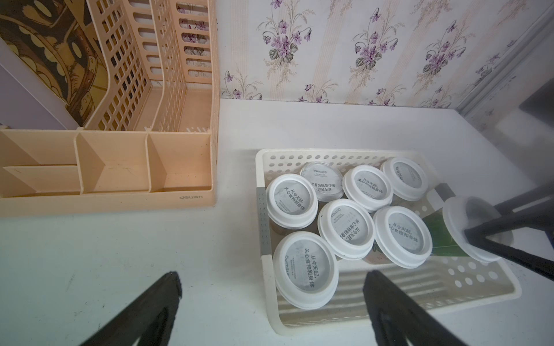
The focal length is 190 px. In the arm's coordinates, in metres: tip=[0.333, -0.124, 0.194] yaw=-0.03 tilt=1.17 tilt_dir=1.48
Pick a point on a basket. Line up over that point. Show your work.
Basket: pixel (299, 153)
Spot straight below the gripper: (250, 318)
Gap right in the image ≈ 0.056 m
Gap up in the image ≈ 0.191 m
Image right, in the arm's axes = (cos(yaw), sin(yaw)) = (cos(-0.03), sin(-0.03)) = (1.000, -0.030)
Image up, in the arm's axes = (-sin(yaw), cos(yaw)) = (0.030, 1.000)
Move = gap right × image right + gap up × image up = 0.056 × (1.000, -0.030) + 0.191 × (0.030, 1.000) = (0.062, 0.189) m
Target = tip + move = (0.333, -0.124) + (0.062, 0.189) = (0.395, 0.065) m
Distance to move = √(0.062² + 0.189²) = 0.199 m
Lined up before moving (within 0.02 m)? 0.199 ≥ 0.02, so no
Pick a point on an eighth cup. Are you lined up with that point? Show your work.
Eighth cup: pixel (459, 215)
Spot straight below the gripper: (250, 318)
Gap right in the image ≈ 0.228 m
Gap up in the image ≈ 0.085 m
Image right, in the arm's axes = (cos(yaw), sin(yaw)) = (cos(-0.03), sin(-0.03)) = (1.000, -0.030)
Image up, in the arm's axes = (-sin(yaw), cos(yaw)) = (0.030, 1.000)
Move = gap right × image right + gap up × image up = 0.228 × (1.000, -0.030) + 0.085 × (0.030, 1.000) = (0.231, 0.078) m
Target = tip + move = (0.333, -0.124) + (0.231, 0.078) = (0.564, -0.046) m
Distance to move = √(0.231² + 0.078²) = 0.244 m
Lined up (within 0.02 m)? 0.244 ≥ 0.02, so no
